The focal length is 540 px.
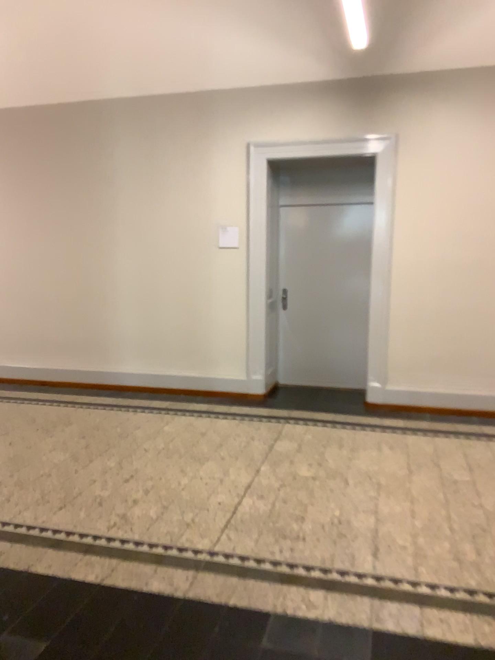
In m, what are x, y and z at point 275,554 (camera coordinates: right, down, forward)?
(0.15, 1.17, 2.74)

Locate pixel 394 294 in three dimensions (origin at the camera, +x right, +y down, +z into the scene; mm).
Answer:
(1354, -264, 4977)

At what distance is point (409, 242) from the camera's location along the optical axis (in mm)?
4918

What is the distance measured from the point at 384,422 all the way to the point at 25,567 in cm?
317

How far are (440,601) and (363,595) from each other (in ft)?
1.10

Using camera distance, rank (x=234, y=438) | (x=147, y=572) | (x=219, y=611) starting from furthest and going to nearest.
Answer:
1. (x=234, y=438)
2. (x=147, y=572)
3. (x=219, y=611)

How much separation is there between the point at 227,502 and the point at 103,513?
73 cm

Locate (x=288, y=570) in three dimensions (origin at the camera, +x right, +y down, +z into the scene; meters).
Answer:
(0.20, 1.18, 2.61)

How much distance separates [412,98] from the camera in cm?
484

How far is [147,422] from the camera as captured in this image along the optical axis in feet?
15.8

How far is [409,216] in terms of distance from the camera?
489 centimetres

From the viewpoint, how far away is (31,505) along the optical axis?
3252mm

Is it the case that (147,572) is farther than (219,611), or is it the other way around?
(147,572)

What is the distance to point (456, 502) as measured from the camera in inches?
130

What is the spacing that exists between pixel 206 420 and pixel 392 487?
1926mm

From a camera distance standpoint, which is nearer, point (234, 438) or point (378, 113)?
point (234, 438)

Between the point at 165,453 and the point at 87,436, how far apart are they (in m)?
0.79

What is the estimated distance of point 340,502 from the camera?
3299 mm

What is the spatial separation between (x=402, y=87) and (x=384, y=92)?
0.16 m

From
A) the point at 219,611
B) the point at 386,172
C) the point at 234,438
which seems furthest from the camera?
the point at 386,172

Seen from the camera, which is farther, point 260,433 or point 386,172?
point 386,172

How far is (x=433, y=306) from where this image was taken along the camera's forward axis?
194 inches

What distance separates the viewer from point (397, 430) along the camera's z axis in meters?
4.61
